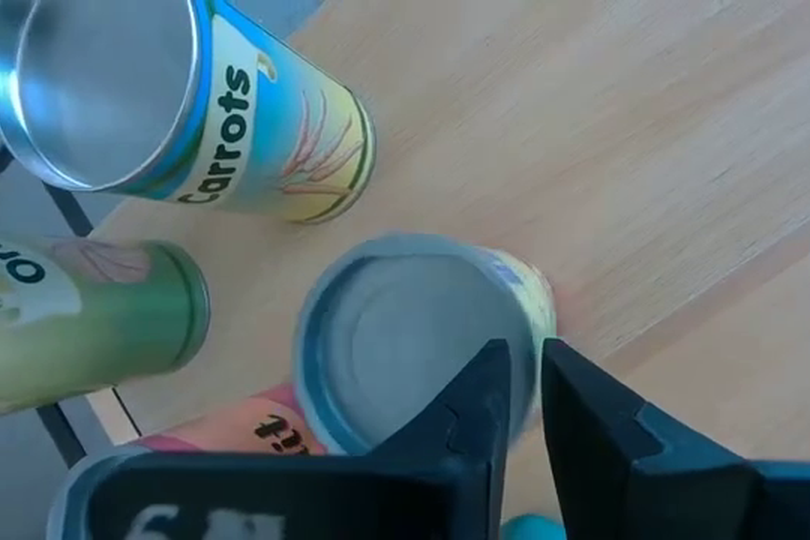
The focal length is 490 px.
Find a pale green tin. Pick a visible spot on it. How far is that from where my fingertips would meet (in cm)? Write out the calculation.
Where the fingertips would meet: at (521, 360), depth ~ 11.0 cm
Pale green tin: at (99, 323), depth ~ 18.7 cm
Ahead = object depth - fingertip depth = 18.7 - 11.0 = 7.7 cm
Right of the fingertips ~ -15.7 cm
Down from the fingertips ~ 0.0 cm
Distance = sqrt(ahead**2 + right**2 + down**2) = sqrt(7.7**2 + (-15.7)**2 + 0.0**2) = 17.5 cm
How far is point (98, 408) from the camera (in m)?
0.252
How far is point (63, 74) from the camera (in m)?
0.130
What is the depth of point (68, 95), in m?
0.130
